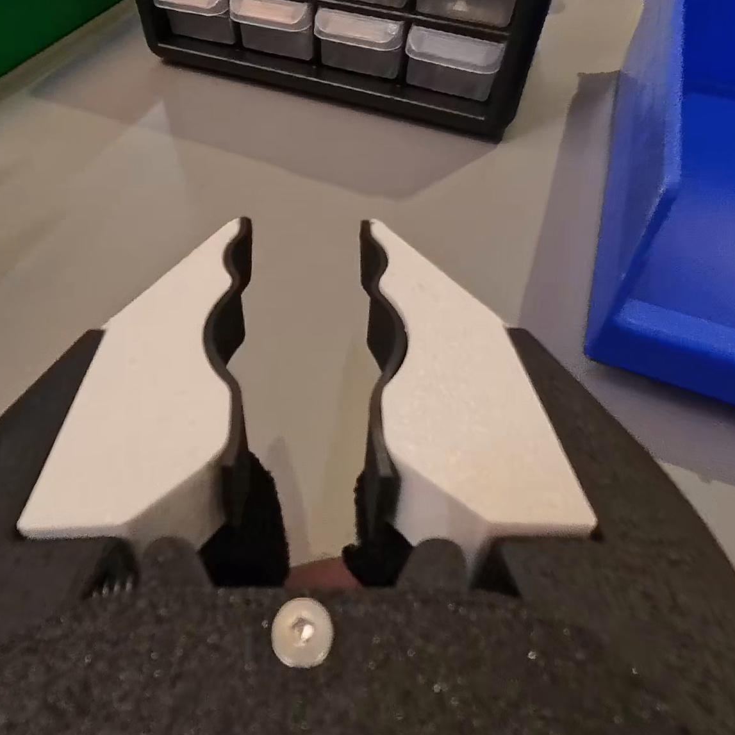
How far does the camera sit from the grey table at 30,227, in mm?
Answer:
About 261 mm.
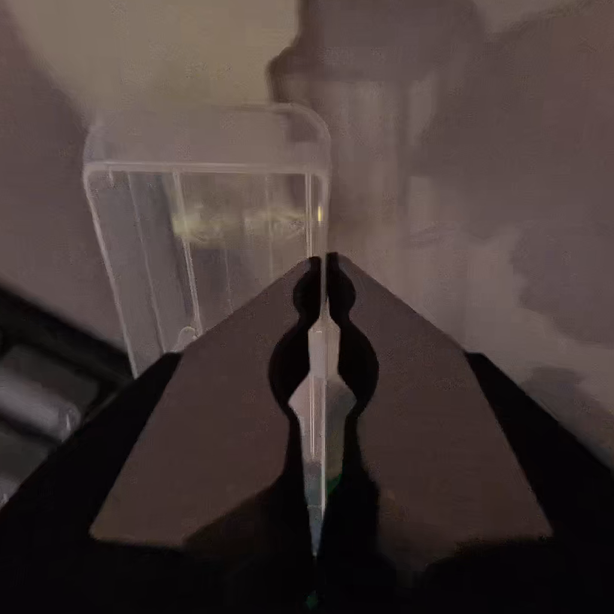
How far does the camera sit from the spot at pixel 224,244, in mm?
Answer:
About 174 mm.
